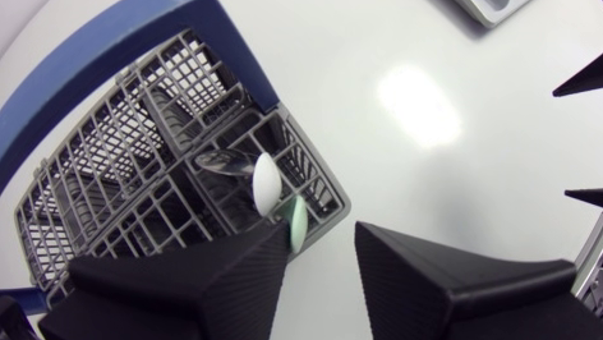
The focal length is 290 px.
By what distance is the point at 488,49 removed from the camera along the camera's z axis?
27.7 cm

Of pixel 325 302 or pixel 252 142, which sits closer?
pixel 252 142

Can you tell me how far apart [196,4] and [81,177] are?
6.00 inches

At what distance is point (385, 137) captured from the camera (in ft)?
0.87

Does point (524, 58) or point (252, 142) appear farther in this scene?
point (524, 58)

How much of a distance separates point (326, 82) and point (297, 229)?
19.4cm

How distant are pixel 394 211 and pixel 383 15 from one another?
21.6 centimetres

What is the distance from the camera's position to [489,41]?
278 millimetres

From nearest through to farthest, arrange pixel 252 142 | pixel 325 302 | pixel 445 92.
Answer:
pixel 252 142
pixel 325 302
pixel 445 92

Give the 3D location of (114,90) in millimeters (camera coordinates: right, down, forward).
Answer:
(-121, -49, 152)

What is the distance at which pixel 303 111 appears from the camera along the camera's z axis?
0.27 meters

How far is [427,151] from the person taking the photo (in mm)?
260

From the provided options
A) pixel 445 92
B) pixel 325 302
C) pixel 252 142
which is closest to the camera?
pixel 252 142

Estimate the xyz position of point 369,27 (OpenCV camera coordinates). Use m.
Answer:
(0.073, -0.156, 0.284)

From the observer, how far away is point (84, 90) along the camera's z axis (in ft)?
0.19

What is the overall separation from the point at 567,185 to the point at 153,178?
1.379ft

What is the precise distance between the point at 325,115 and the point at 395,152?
0.07 m

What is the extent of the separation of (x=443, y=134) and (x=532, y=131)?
0.13 m

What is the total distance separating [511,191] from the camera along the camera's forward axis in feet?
0.82

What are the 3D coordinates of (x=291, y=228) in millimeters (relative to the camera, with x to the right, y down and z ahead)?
(-4, 24, 116)

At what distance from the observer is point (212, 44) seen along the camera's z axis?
80 millimetres

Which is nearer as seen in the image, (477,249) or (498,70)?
(477,249)

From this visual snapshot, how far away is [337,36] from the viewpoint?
0.28m
